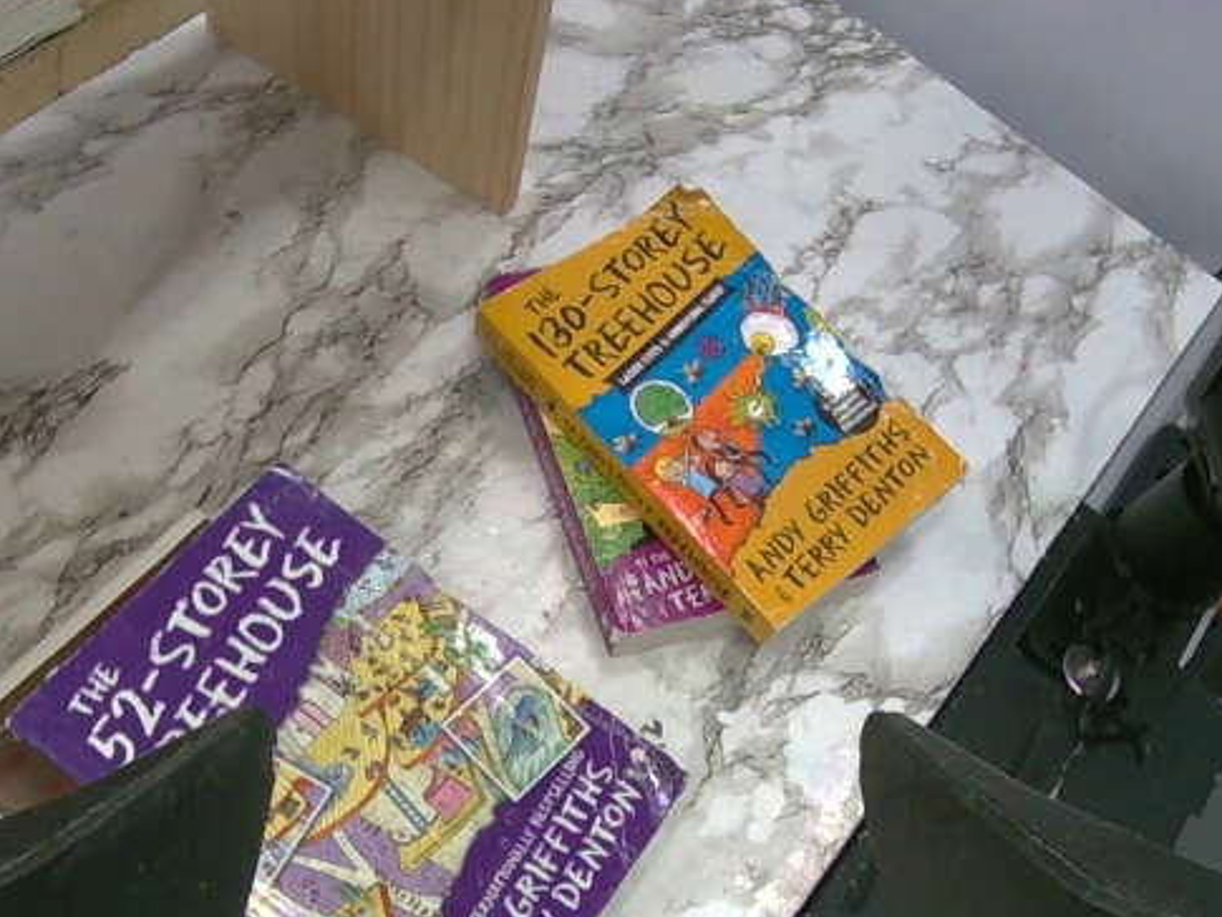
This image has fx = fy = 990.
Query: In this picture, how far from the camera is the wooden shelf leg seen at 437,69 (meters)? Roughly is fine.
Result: Its depth is about 0.48 meters.
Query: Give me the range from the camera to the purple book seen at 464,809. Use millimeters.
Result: Roughly 342 millimeters from the viewpoint.
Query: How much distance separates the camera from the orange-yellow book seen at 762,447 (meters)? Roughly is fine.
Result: Roughly 0.44 meters.
